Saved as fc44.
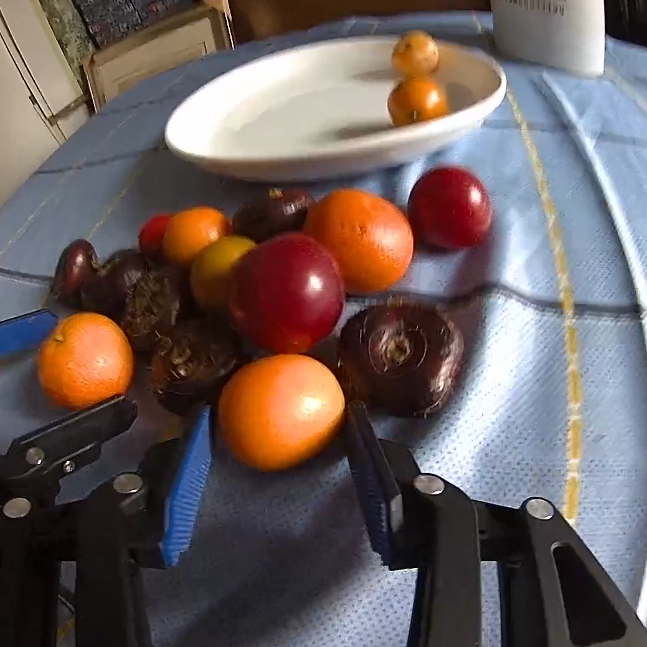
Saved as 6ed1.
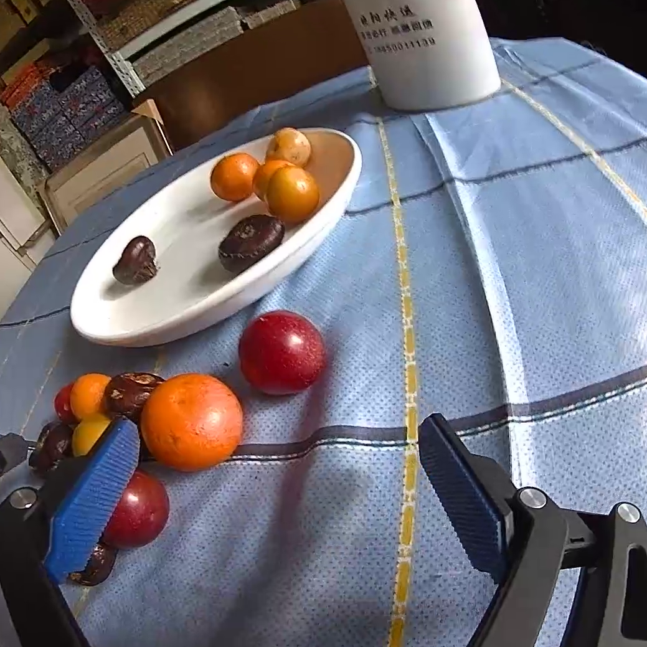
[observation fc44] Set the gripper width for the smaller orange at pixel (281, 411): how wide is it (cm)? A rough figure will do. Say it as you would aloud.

Four centimetres.

